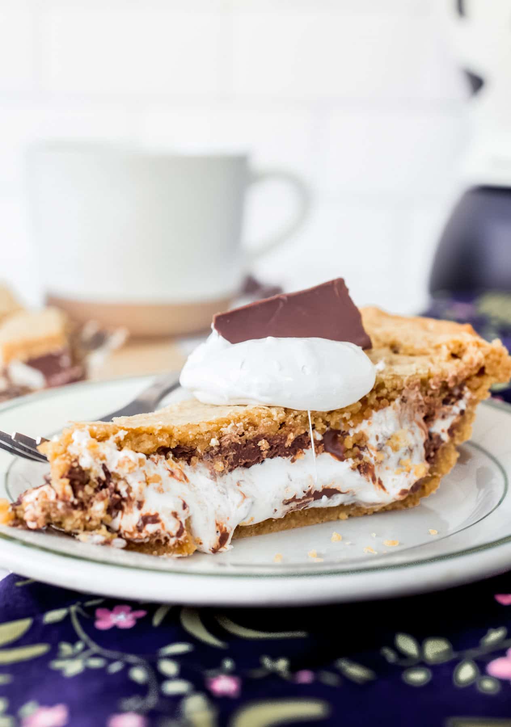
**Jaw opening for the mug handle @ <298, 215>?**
Something like 31 mm.

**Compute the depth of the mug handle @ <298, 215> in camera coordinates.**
Its depth is about 546 mm.

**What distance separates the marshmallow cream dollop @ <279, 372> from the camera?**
The marshmallow cream dollop @ <279, 372> sits about 337 mm away.

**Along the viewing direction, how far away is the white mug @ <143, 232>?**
500 mm from the camera.

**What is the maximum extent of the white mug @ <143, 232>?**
Approximately 111 mm.

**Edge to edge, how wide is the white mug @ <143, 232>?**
Something like 78 mm.

